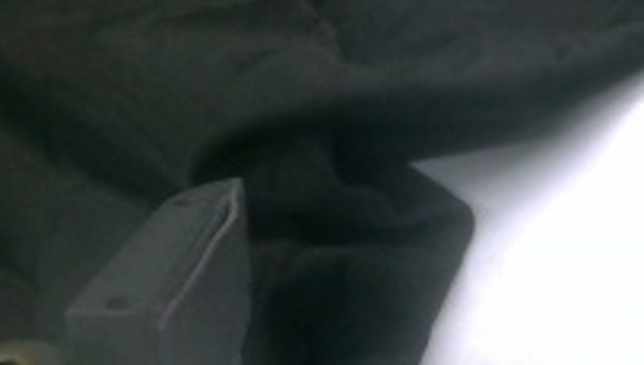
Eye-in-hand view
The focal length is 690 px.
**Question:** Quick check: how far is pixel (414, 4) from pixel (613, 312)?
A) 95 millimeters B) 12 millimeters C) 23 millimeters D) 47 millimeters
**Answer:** A

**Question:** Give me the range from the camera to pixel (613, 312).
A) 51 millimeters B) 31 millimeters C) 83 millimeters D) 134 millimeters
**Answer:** D

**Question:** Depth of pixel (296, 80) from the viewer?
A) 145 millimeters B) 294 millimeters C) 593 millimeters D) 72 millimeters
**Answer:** A

